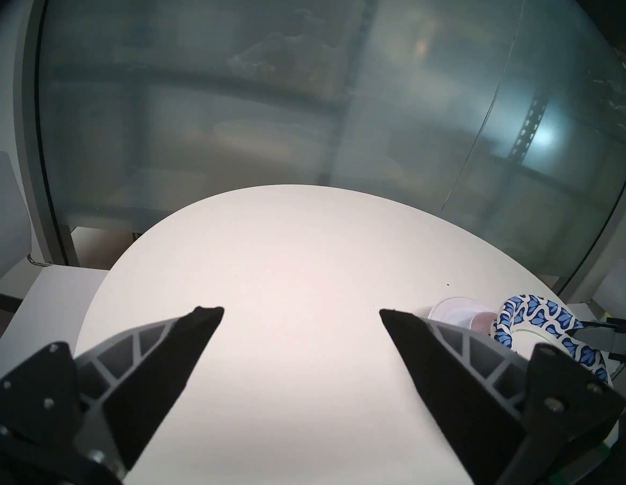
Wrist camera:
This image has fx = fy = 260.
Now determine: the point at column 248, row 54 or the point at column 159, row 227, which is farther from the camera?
The point at column 248, row 54 is the farther one.
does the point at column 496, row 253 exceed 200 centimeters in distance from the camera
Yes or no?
No
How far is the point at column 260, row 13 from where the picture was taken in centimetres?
The depth is 55.4 centimeters.
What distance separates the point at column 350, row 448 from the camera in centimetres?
It's roughly 20.8 centimeters from the lens.
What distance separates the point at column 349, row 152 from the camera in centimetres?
80.0 centimeters, roughly.
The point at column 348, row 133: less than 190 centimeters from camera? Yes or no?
Yes
